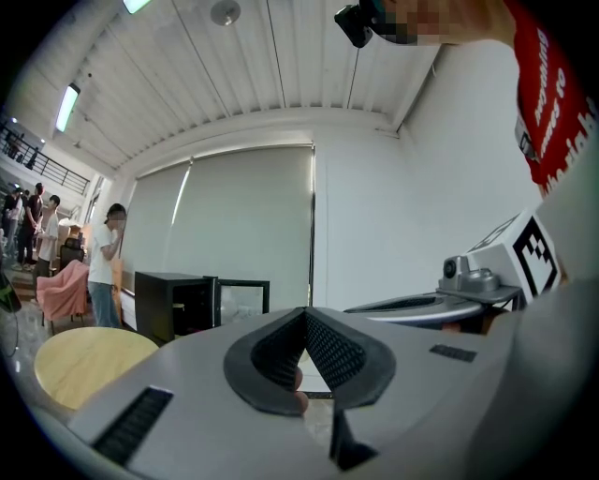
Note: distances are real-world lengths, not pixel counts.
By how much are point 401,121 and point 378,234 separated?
134.3cm

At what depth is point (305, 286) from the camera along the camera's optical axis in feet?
4.098

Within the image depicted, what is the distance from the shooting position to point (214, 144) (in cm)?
147.7

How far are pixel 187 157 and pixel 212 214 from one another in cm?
115.7

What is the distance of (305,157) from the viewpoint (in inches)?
58.69

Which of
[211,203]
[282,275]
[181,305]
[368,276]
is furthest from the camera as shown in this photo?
[211,203]

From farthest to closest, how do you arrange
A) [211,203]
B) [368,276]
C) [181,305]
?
[211,203] → [368,276] → [181,305]

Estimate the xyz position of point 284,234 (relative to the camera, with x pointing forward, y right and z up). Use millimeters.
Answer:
(1338, -155, 34)

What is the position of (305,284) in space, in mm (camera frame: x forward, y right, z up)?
(1252, 40, -421)

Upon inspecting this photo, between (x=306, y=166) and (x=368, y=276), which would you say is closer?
(x=368, y=276)

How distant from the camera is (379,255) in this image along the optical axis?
3.571 ft

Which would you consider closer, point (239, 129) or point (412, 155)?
point (412, 155)

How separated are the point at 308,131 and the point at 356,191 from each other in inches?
34.37

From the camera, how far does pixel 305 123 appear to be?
4.366 feet

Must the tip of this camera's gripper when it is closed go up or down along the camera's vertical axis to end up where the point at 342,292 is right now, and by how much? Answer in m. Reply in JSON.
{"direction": "down", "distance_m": 0.382}

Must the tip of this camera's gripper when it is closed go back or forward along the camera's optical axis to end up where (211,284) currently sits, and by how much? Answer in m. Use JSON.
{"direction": "forward", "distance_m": 0.731}

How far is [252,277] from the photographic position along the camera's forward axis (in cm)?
127.9

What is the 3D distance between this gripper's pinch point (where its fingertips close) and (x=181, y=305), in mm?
943

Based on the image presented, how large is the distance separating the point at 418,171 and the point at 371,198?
1.972 feet

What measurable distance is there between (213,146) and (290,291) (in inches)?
79.22

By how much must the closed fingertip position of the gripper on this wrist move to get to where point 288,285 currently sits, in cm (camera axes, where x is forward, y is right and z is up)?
(114.7, -12.2, -37.8)

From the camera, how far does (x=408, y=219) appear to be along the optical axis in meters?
1.108

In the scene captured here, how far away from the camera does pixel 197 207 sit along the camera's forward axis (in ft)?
4.772

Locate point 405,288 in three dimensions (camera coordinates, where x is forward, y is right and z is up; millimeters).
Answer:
(1012, 892, -427)

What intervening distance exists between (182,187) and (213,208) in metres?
0.754

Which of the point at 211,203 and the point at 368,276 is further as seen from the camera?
the point at 211,203

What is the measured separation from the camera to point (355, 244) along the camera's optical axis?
1123 millimetres
